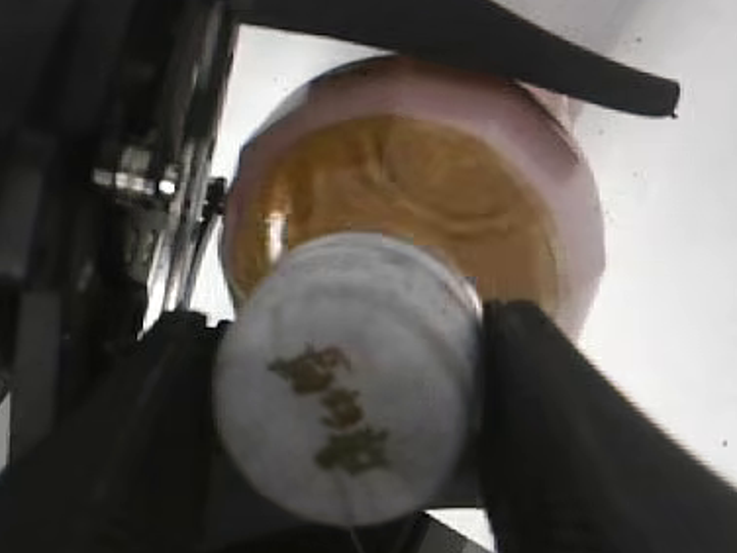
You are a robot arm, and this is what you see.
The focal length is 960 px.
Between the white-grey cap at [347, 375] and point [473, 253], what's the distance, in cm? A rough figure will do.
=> 4 centimeters
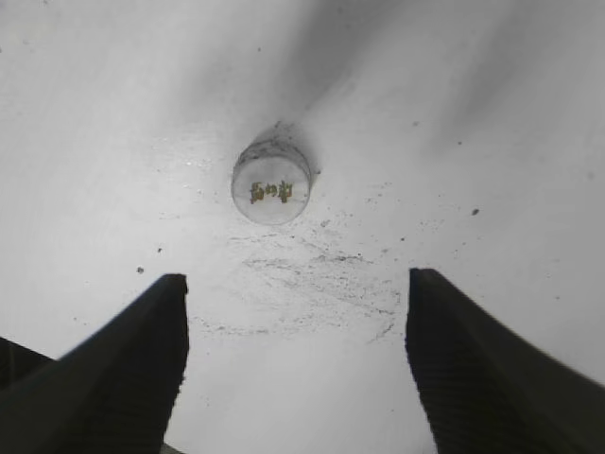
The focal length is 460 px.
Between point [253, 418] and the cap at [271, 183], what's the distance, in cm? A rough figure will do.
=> 14 centimeters
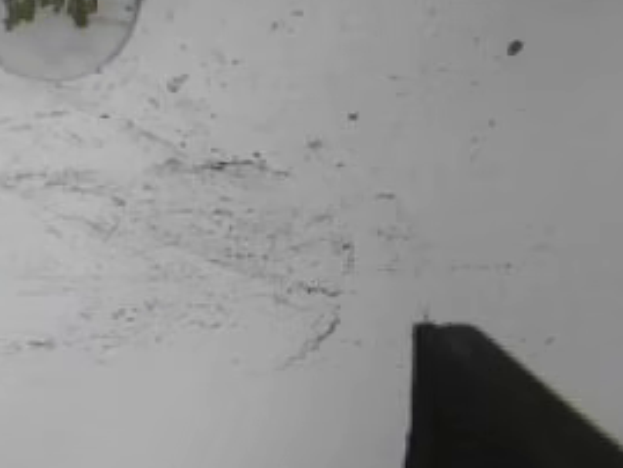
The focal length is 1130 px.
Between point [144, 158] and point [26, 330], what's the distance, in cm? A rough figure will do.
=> 4 centimeters
